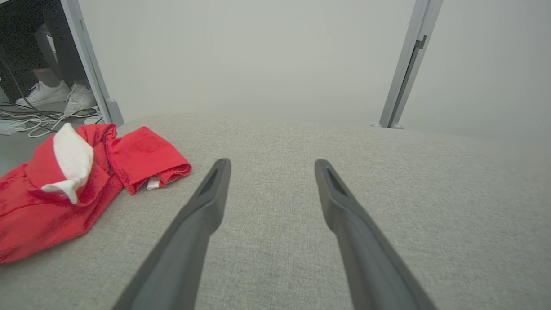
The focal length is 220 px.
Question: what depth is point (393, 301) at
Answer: 51 mm

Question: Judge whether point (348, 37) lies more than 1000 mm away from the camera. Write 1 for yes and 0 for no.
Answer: 0

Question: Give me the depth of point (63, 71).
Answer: 1187 mm

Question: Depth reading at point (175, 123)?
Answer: 411 mm

